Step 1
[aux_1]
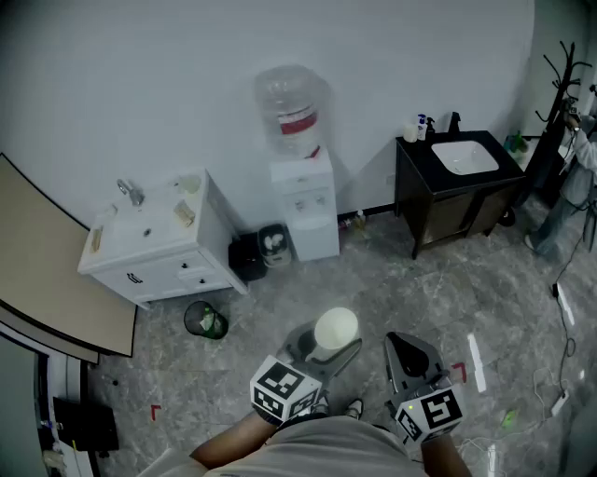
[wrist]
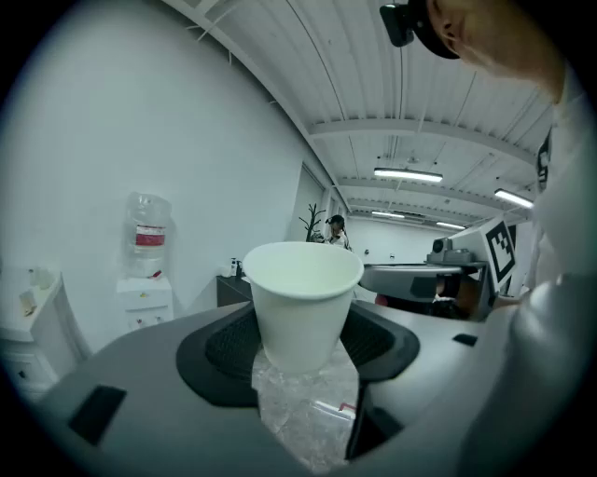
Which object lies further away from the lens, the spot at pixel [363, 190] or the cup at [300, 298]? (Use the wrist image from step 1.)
I think the spot at pixel [363, 190].
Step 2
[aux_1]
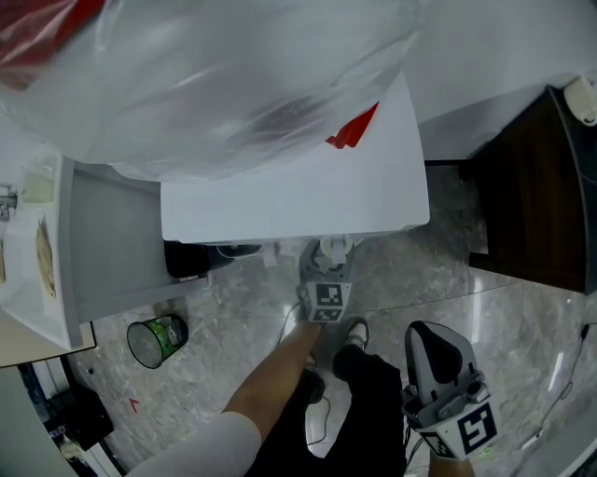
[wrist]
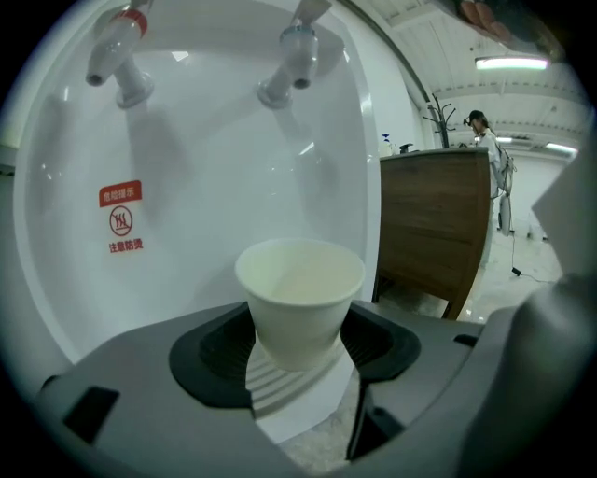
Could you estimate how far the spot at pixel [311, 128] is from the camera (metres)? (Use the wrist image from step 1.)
Estimated at 1.8 m.
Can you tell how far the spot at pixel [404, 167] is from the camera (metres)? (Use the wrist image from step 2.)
0.4 m, roughly.
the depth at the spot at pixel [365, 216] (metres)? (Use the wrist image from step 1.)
Estimated at 4.8 m.
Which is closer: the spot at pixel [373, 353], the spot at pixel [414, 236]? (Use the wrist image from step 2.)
The spot at pixel [373, 353], it seems.
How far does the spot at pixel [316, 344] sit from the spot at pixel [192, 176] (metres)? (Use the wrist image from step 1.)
About 1.2 m.
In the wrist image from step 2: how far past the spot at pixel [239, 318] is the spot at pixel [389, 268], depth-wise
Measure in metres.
Something like 0.6 m.
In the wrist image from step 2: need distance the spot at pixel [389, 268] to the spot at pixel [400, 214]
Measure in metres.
I'd say 0.3 m.
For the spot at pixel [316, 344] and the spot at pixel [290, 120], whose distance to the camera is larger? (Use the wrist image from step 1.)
The spot at pixel [290, 120], it's more distant.
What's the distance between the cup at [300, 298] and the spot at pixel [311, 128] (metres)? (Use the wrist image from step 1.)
About 2.4 m.
